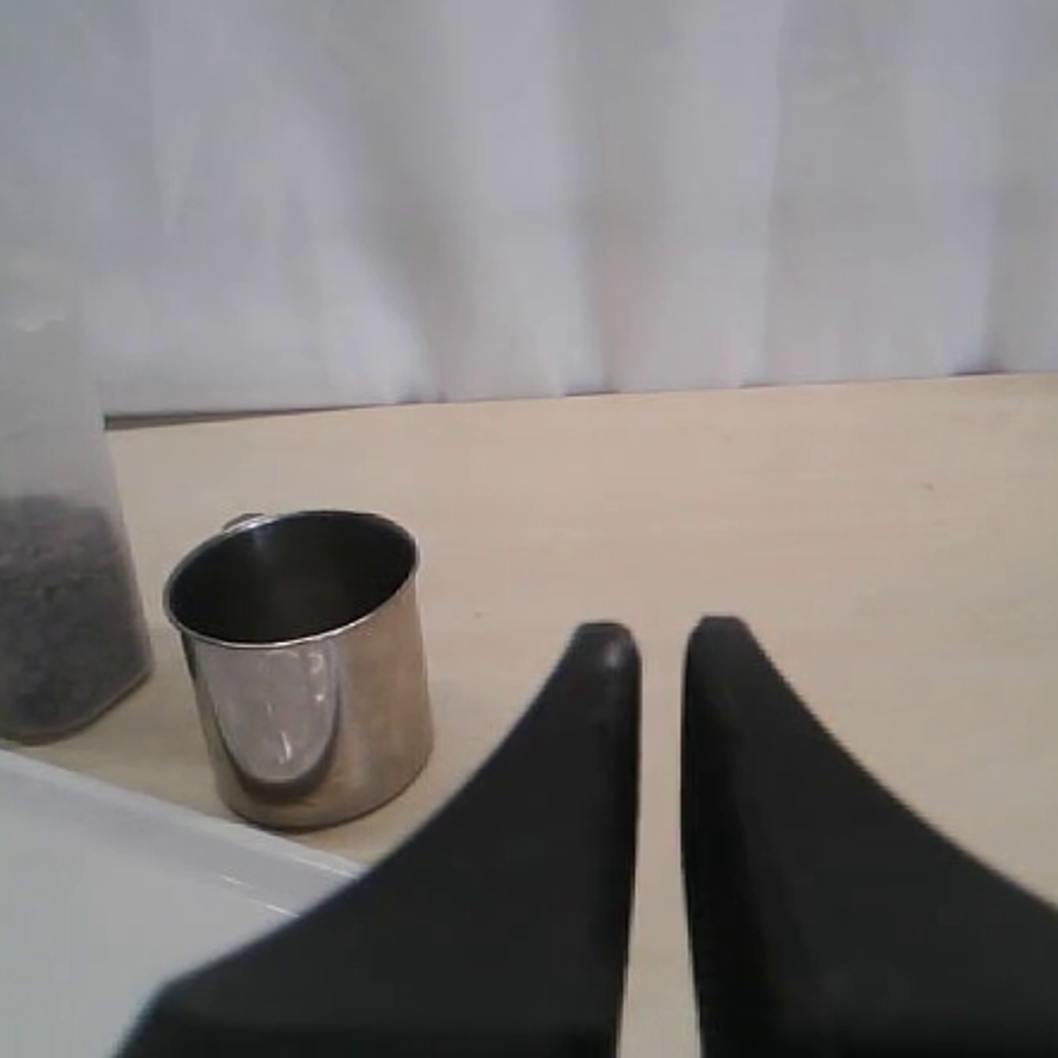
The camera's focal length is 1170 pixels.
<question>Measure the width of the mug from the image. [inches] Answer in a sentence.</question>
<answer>A grasp on the mug requires a jaw opening of about 3.0 inches.</answer>
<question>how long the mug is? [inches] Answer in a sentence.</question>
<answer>The overall length of the mug works out to 4.3 inches.</answer>
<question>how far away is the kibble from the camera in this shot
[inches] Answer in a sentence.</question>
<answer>By my estimate, the kibble is 16.5 inches from the camera.</answer>
